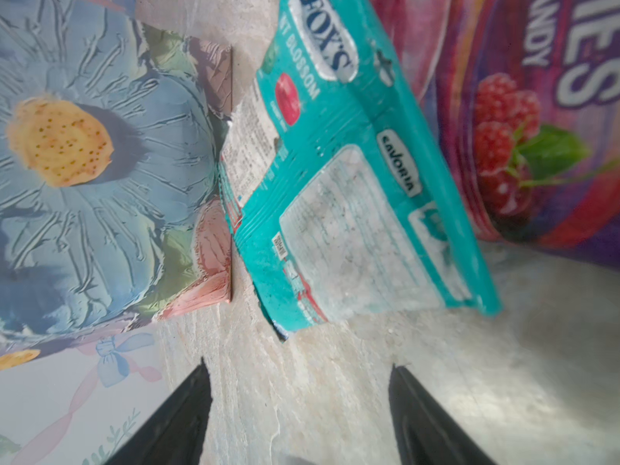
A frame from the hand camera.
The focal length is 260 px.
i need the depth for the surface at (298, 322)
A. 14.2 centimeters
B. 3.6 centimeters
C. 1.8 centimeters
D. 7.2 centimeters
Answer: A
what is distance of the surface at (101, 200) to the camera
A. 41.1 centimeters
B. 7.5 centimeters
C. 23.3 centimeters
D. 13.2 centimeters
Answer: D
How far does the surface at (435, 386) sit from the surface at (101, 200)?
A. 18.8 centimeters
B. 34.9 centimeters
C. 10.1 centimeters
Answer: A
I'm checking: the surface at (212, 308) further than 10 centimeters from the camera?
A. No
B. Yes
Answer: B
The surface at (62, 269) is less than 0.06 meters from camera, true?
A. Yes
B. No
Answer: B
